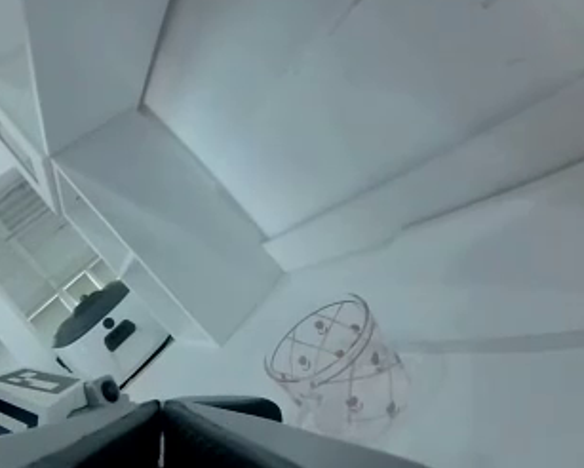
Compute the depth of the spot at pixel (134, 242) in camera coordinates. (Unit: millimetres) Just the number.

471

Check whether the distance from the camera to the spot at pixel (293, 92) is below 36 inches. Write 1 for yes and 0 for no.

1

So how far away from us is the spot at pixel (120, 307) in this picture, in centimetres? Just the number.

110.8

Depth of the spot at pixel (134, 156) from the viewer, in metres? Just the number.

0.521

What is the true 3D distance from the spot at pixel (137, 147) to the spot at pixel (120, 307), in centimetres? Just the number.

89.8

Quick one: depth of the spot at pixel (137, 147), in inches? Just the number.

21.0

